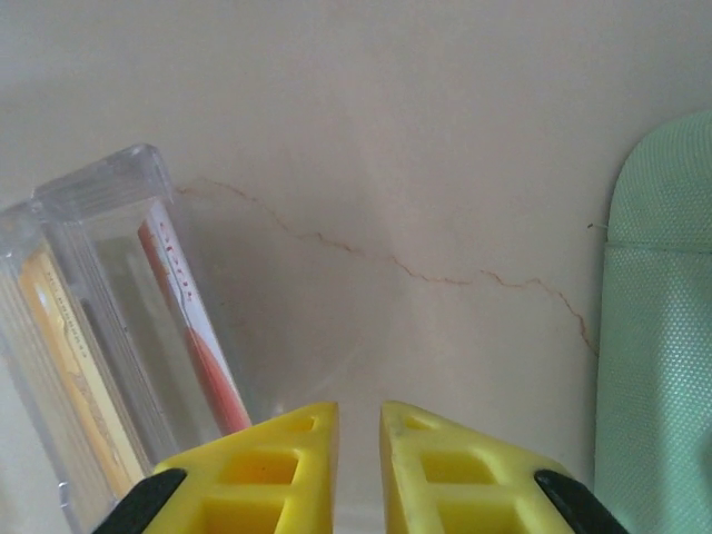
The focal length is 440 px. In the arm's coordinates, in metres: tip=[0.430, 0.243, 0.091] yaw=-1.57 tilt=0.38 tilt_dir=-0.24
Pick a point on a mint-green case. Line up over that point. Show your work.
Mint-green case: at (653, 417)
Going straight down, the gripper lands at: (340, 337)
Offset right in the image ≈ 0.098 m
Offset up in the image ≈ -0.019 m
Image right, in the arm's axes = (cos(yaw), sin(yaw)) = (cos(-1.57), sin(-1.57)) = (0.001, -1.000)
Image up, in the arm's axes = (-sin(yaw), cos(yaw)) = (1.000, 0.001)
Move = offset right × image right + offset up × image up = 0.098 × (0.001, -1.000) + (-0.019) × (1.000, 0.001) = (-0.019, -0.098) m
Goal = tip + move = (0.430, 0.243) + (-0.019, -0.098) = (0.411, 0.145) m
Length of the move = √((-0.019)² + (-0.098)²) = 0.100 m
Lined up already (within 0.02 m)? 0.100 ≥ 0.02, so no
